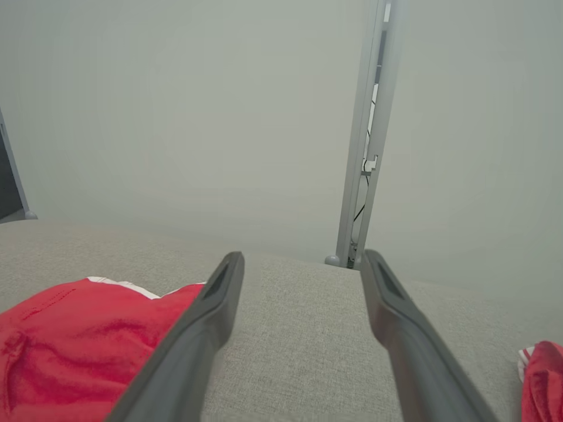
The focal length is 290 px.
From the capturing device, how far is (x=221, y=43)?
0.647m

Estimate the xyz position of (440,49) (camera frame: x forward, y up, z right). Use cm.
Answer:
(55.0, 30.6, 30.1)

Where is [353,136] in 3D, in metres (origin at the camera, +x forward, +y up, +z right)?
(0.637, 0.162, 0.158)

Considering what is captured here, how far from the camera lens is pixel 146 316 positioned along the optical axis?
8.35 inches

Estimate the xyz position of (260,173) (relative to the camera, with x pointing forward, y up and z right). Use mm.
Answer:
(707, 89, -49)

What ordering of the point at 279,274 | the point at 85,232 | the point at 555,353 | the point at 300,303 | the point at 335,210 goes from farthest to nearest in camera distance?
the point at 335,210
the point at 85,232
the point at 279,274
the point at 300,303
the point at 555,353

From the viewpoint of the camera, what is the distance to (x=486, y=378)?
0.228 meters

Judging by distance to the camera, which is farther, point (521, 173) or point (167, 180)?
point (167, 180)

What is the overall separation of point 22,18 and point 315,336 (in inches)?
38.75

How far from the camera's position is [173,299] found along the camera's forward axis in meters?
0.235

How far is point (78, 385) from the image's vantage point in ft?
0.586

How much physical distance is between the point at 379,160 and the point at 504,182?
257 mm

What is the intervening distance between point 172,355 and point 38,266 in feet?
1.444

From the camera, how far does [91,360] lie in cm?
18.9

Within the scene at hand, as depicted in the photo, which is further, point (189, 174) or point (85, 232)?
point (189, 174)

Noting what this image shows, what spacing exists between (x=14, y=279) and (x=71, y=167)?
571mm

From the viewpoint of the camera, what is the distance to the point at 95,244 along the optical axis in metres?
0.468

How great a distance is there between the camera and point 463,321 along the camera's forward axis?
30.8 centimetres

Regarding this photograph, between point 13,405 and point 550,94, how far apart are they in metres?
0.817

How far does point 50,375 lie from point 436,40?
0.714 meters

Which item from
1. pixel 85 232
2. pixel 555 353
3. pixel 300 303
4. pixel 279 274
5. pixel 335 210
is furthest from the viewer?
pixel 335 210

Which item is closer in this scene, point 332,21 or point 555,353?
point 555,353

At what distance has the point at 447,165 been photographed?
1.967 feet
